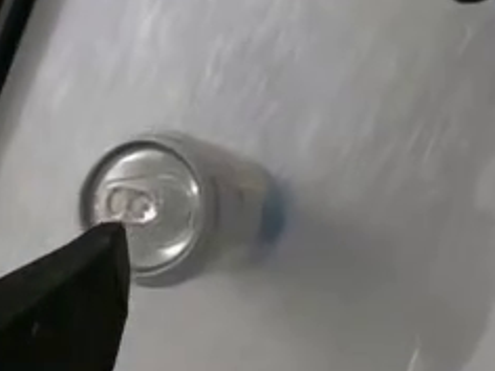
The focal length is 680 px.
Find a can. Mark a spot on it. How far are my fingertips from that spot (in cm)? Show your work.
Where the fingertips would meet: pixel (372, 260), depth ≈ 11.0 cm
Can: pixel (194, 200), depth ≈ 26.5 cm
Forward = object depth - fingertip depth = 26.5 - 11.0 = 15.5 cm
Right of the fingertips ≈ -5.5 cm
Down from the fingertips ≈ 0.4 cm
Total distance = √(forward² + right² + down²) = √(15.5² + (-5.5)² + 0.4²) = 16.5 cm
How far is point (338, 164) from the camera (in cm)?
37.6
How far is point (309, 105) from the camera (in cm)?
38.3
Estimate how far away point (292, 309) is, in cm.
37.2
